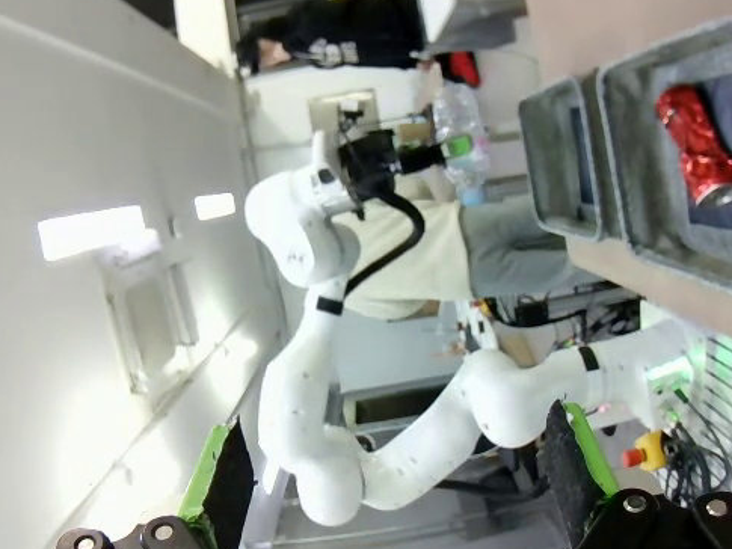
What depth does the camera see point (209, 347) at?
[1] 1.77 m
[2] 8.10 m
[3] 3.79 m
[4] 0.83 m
[3]
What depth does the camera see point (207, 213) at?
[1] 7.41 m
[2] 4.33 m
[2]
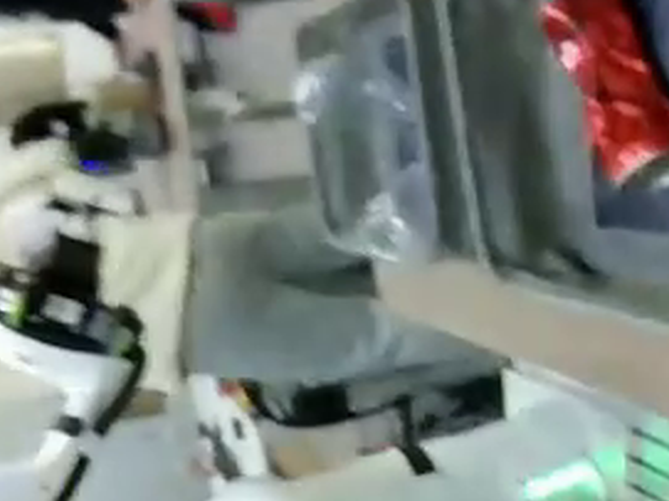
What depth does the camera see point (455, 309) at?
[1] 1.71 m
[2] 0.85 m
[2]
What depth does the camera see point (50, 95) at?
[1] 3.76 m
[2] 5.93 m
[2]
